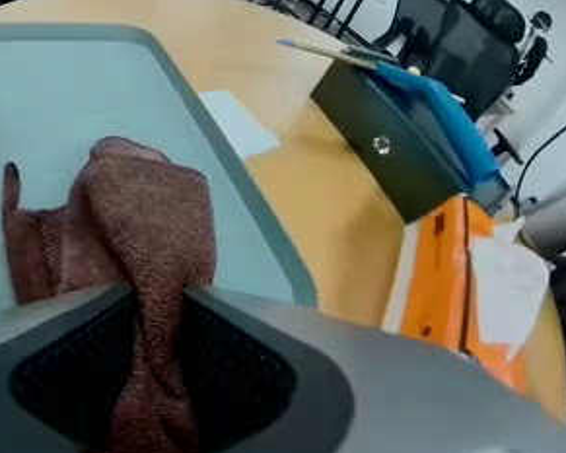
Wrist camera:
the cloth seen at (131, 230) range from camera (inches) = 4.4
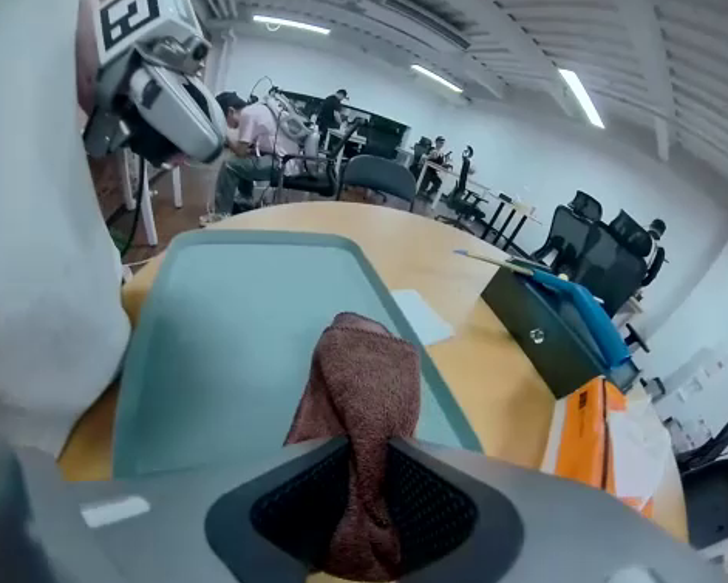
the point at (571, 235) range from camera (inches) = 61.8
